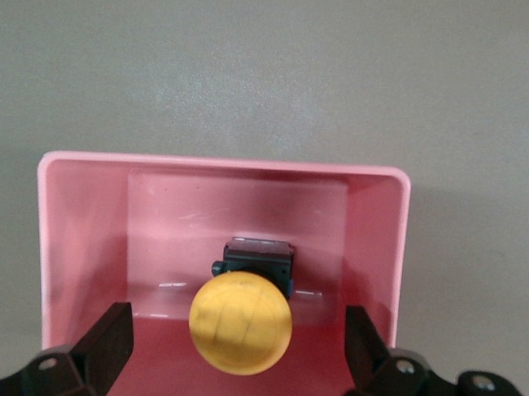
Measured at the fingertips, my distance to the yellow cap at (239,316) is 3.5 cm.
